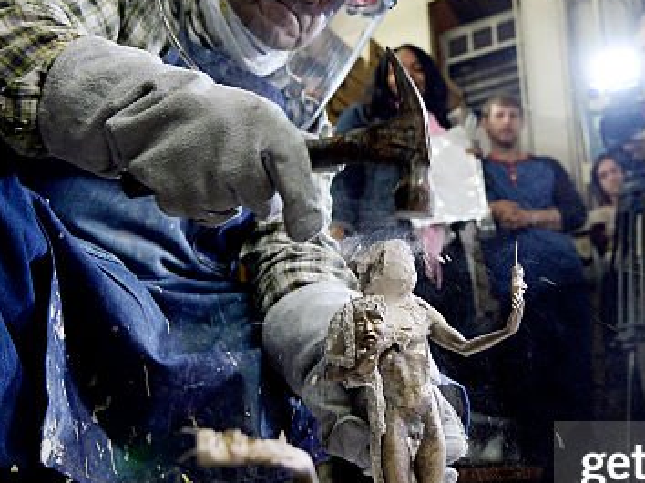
Depth estimate for pixel (175,183), please. Use cm. A rough figure will do. Format: JSON
Answer:
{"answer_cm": 89}
Give me the range from the camera to the gray work glove at (179,135). Use cm. A rough figure will do. Format: JSON
Answer:
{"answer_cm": 87}
what depth is pixel (128,374) at
Use cm. A rough figure will do. Format: JSON
Answer:
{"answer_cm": 99}
is pixel (39,434) further away than 71 cm from cam
Format: JSON
Answer:
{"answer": true}
